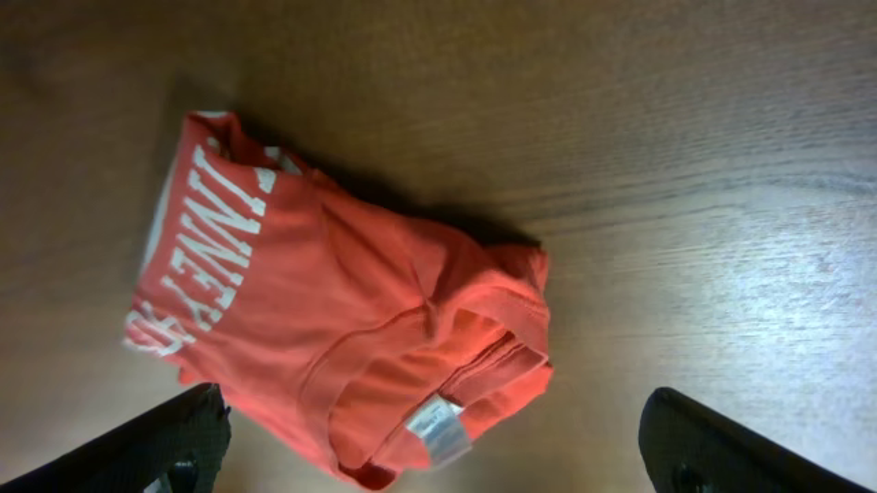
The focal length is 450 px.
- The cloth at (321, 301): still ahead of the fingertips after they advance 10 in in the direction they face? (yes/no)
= No.
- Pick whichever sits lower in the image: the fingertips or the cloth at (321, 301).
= The fingertips.
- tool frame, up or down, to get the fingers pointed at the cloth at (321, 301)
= down
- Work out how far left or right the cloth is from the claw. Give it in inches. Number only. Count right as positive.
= -2.4
